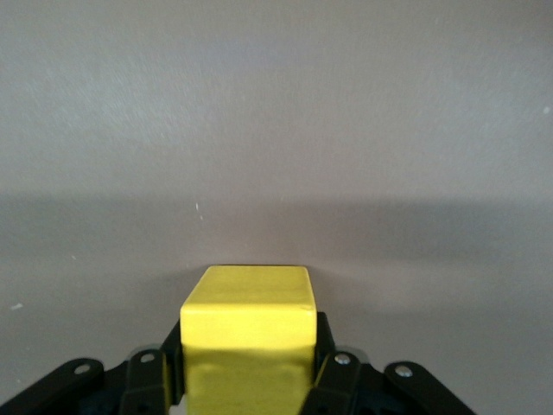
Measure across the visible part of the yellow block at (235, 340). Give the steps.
Physical size ≈ 5.0 cm
Edges: (181, 340), (315, 340)
Size in the image = 315 − 181 = 134 px
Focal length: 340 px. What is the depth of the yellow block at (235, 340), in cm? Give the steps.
Distance = focal length × physical size ÷ size in the image = 340 × 5.0 ÷ 134 = 12.7 cm
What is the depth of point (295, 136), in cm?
16.0
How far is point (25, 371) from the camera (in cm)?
17.9
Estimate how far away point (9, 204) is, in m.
0.167
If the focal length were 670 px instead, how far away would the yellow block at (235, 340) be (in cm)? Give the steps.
Distance = focal length × physical size ÷ size in the image = 670 × 5.0 ÷ 134 = 25.0 cm
